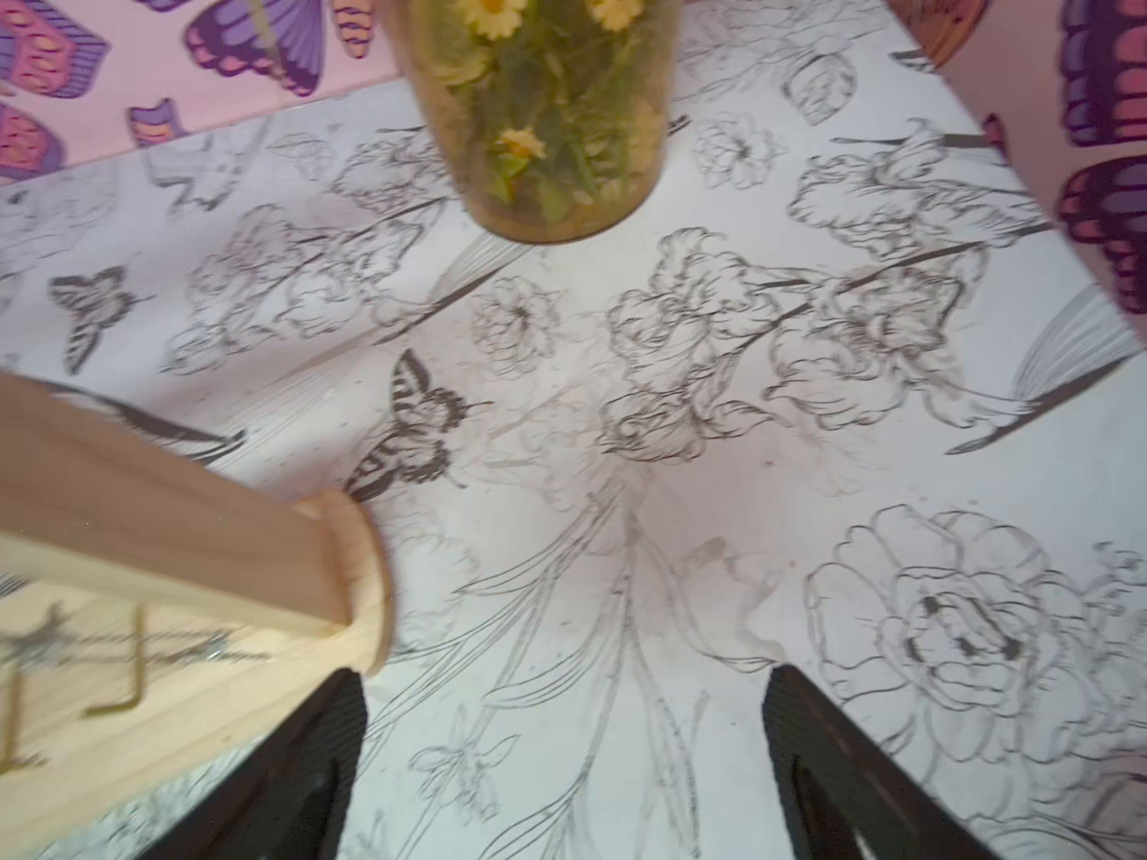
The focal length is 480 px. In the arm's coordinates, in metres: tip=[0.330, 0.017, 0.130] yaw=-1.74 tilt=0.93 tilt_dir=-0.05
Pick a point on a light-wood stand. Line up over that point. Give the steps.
Light-wood stand: pixel (21, 488)
Going straight down, the gripper lands at: (609, 688)
Gap right in the image ≈ -0.115 m
Gap up in the image ≈ 0.036 m
Image right, in the arm's axes = (cos(yaw), sin(yaw)) = (cos(-1.74), sin(-1.74)) = (-0.168, -0.986)
Image up, in the arm's axes = (-sin(yaw), cos(yaw)) = (0.986, -0.168)
Move = gap right × image right + gap up × image up = -0.115 × (-0.168, -0.986) + 0.036 × (0.986, -0.168) = (0.055, 0.107) m
Target = tip + move = (0.330, 0.017) + (0.055, 0.107) = (0.385, 0.124) m
Length of the move = √(0.055² + 0.107²) = 0.120 m
Lined up already (within 0.02 m)? 0.120 ≥ 0.02, so no
